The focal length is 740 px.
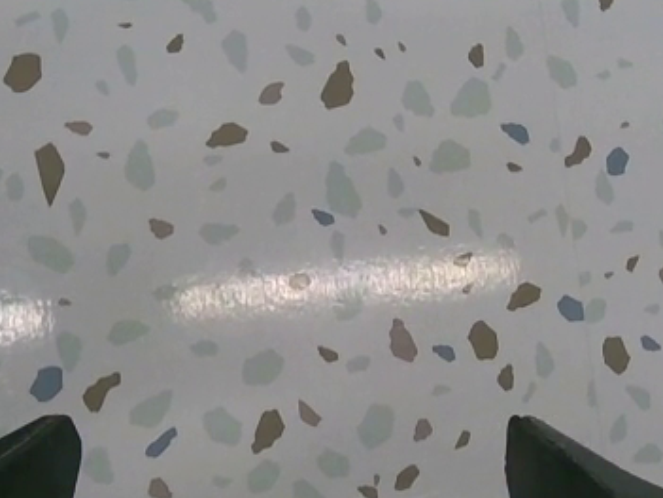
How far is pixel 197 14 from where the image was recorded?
1.134 ft

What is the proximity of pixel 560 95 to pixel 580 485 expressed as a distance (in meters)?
0.309

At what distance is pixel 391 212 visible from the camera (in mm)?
350

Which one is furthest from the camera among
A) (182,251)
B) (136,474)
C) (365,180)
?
(365,180)

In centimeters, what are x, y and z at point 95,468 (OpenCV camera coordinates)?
(-10.0, 9.3, 30.3)

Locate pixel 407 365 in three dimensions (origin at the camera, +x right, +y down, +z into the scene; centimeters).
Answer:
(3.5, 5.4, 33.9)

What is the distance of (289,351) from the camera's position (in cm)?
32.9

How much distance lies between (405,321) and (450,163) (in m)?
0.081

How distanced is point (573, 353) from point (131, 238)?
8.52 inches

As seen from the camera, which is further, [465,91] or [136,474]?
[465,91]

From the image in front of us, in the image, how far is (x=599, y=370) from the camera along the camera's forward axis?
1.181 feet

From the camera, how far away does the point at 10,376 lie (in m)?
0.302

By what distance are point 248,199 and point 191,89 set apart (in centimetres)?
5.6

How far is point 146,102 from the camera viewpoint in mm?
334

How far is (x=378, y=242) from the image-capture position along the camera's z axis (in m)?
0.346

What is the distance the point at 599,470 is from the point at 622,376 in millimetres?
277

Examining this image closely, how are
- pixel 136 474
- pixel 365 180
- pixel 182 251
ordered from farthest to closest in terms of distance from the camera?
1. pixel 365 180
2. pixel 182 251
3. pixel 136 474

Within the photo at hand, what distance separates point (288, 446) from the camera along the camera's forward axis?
0.321 m

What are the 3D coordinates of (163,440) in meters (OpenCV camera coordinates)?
(-0.072, 0.083, 0.311)

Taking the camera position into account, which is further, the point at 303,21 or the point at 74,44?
the point at 303,21

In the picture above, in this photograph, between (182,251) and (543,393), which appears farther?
(543,393)

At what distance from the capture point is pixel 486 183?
0.363m

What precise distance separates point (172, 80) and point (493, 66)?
0.157 meters
